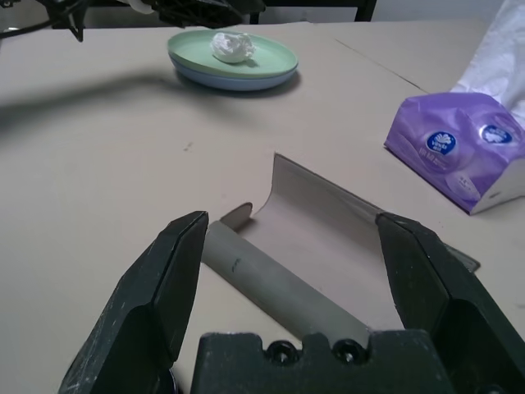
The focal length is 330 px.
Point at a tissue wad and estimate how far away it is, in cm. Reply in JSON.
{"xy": [230, 47], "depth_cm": 45.3}
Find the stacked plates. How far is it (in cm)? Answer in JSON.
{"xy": [232, 63], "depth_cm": 47.4}
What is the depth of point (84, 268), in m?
0.21
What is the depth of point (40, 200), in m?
0.25
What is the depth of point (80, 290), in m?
0.20
